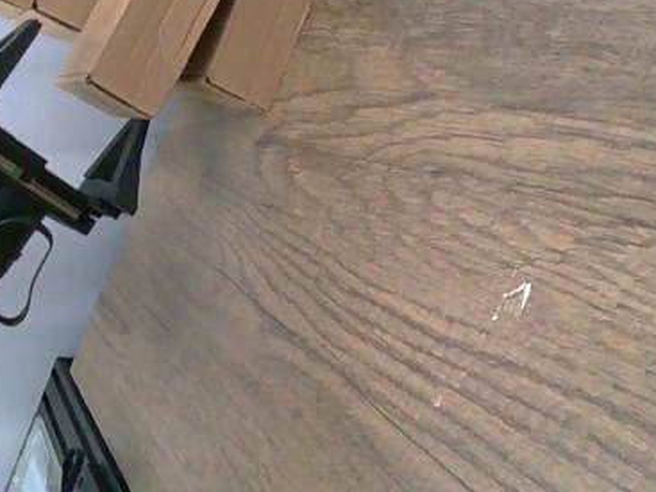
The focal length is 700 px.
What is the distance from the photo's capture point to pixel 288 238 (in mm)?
458

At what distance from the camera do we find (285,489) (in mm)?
381

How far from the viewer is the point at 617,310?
0.254m

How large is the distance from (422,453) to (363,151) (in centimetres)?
18.7

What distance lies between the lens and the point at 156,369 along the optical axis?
56.1 cm

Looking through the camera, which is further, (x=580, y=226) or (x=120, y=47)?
(x=120, y=47)

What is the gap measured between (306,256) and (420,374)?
0.439 feet

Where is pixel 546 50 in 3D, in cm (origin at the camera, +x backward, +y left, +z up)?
(-32.5, -10.1, 9.0)

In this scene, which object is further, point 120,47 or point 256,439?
point 120,47

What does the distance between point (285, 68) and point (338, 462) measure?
11.99 inches

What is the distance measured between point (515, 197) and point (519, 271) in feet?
0.118

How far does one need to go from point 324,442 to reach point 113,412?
30.4cm

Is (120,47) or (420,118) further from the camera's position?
(120,47)

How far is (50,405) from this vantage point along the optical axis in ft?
2.425

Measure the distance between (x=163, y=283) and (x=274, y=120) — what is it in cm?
17.5

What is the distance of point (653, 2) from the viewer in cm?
28.5

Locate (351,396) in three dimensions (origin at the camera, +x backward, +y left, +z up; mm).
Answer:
(-360, -12, -79)

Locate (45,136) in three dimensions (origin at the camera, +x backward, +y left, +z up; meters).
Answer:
(-0.714, 0.282, 0.108)

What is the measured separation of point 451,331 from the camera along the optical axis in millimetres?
318

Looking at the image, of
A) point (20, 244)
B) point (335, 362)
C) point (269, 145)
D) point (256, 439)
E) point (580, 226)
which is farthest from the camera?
point (269, 145)

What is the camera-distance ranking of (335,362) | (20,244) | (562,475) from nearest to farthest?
1. (562,475)
2. (335,362)
3. (20,244)

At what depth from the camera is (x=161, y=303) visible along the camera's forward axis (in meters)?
0.589

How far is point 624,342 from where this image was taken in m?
0.248
